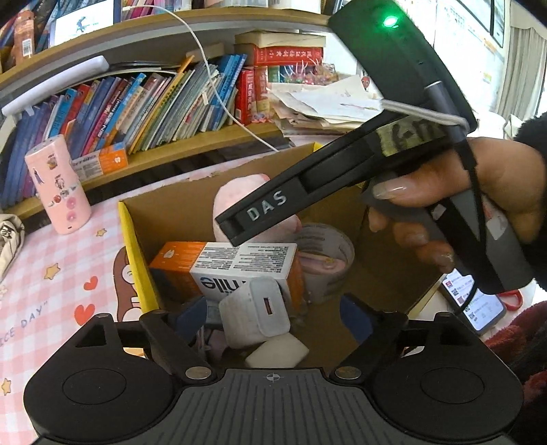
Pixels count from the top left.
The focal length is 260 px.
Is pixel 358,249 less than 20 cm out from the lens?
No
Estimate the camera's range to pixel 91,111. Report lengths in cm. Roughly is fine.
38
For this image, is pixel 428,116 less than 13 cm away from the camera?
Yes
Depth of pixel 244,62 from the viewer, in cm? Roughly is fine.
53
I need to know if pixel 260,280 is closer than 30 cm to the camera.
Yes
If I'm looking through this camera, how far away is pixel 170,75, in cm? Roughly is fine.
43
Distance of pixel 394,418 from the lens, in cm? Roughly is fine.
4
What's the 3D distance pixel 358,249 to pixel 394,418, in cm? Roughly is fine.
27
